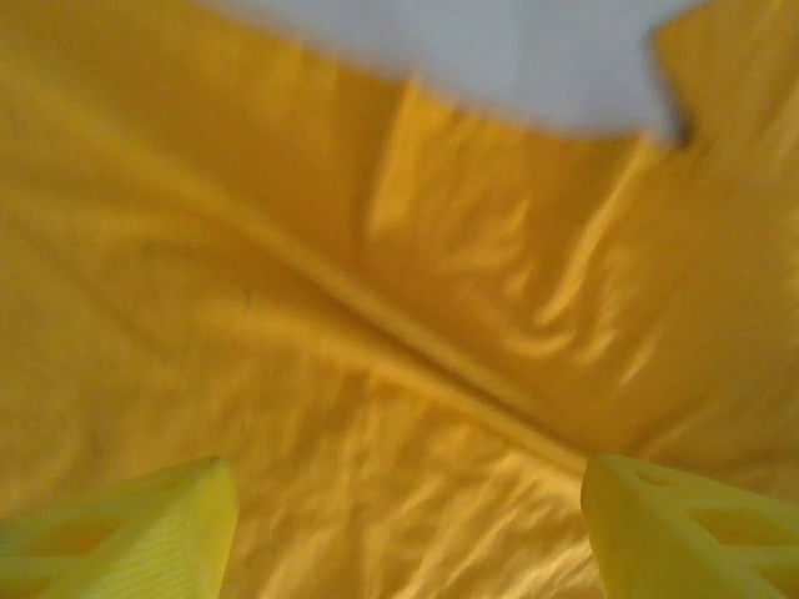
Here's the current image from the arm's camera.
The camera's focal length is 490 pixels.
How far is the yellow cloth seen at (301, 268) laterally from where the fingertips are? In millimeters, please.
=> left 45
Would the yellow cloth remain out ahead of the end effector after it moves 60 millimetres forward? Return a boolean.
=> true
